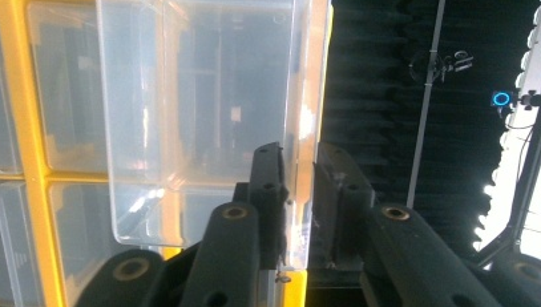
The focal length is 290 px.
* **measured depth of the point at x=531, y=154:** 1.23 metres
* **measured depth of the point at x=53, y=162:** 0.21 metres
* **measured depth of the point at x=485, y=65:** 2.02 metres
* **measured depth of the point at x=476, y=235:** 2.27 metres
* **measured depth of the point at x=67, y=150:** 0.20 metres
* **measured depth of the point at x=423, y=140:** 2.05 metres
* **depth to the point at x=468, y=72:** 2.01 metres
